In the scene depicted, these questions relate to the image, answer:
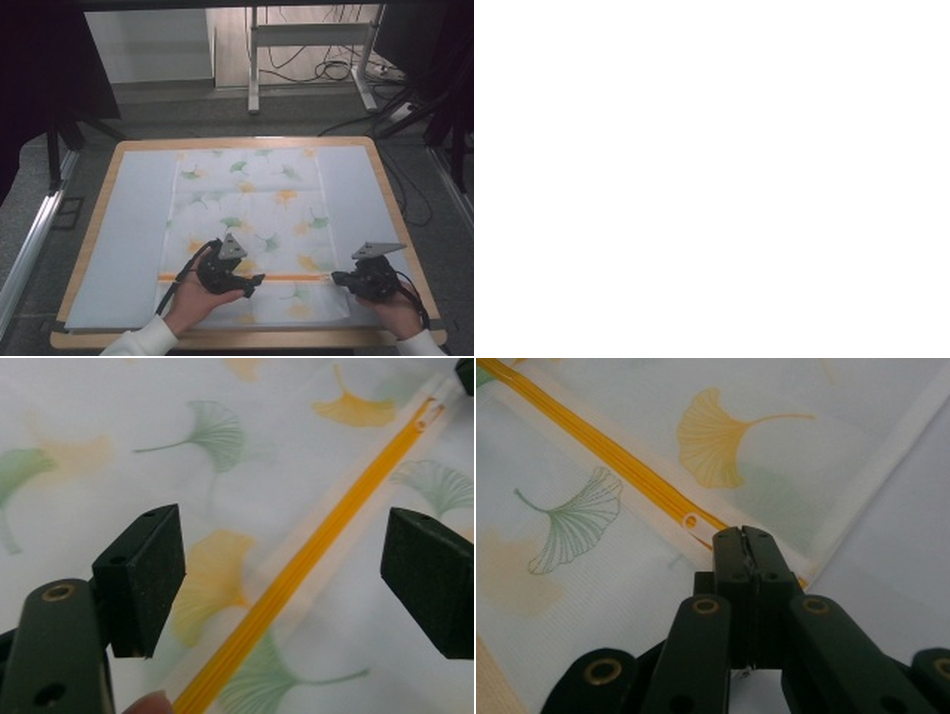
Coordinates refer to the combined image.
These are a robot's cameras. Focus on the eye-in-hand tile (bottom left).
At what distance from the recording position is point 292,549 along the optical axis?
15.6 centimetres

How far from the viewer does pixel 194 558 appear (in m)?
0.15

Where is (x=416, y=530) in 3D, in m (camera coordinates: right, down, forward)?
(0.046, -0.001, 0.079)

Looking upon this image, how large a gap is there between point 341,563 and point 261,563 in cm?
3.9

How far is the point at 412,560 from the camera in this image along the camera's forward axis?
0.08 metres

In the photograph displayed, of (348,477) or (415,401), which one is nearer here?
(348,477)

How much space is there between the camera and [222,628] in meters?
0.14

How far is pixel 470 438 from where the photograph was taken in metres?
0.19

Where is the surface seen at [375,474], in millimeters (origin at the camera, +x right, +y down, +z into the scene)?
(79, -35, 176)

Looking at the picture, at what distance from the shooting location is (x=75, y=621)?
65mm

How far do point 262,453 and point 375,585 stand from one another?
0.308 ft

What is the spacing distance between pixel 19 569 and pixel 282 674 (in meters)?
0.13

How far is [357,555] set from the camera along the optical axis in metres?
0.15

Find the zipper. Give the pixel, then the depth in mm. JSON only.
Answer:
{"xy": [304, 558], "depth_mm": 154}

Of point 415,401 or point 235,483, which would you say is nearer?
point 235,483

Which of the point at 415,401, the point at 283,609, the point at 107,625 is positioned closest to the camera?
the point at 107,625

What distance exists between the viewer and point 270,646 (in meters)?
0.14

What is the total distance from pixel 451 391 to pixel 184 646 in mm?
232
